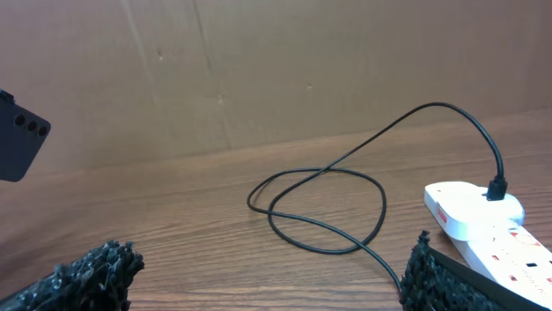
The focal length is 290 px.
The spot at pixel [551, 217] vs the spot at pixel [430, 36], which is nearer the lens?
spot at pixel [551, 217]
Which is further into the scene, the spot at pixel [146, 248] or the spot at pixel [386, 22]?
spot at pixel [386, 22]
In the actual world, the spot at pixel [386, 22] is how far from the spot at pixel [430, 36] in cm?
8.8
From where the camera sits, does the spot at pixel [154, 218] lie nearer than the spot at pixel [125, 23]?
Yes
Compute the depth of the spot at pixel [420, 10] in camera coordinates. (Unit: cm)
51.6
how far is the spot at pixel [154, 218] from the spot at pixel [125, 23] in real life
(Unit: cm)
39.4
